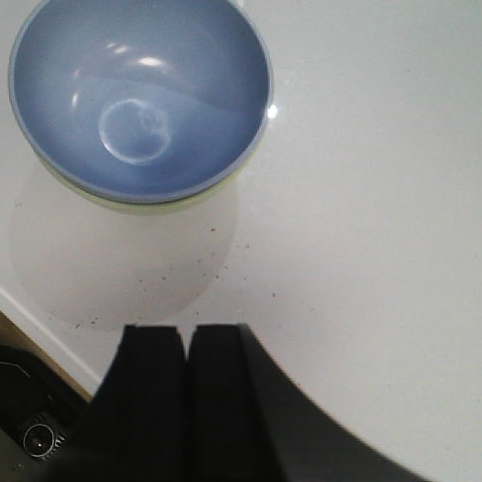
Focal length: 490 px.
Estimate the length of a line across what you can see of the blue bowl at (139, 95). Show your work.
True span ≈ 13.2 cm
Edges: (11, 101), (268, 101)
Span in the image = 268 - 11 = 257 px
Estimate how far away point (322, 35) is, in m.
0.354
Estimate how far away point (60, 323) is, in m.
0.288
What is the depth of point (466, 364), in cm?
28.2
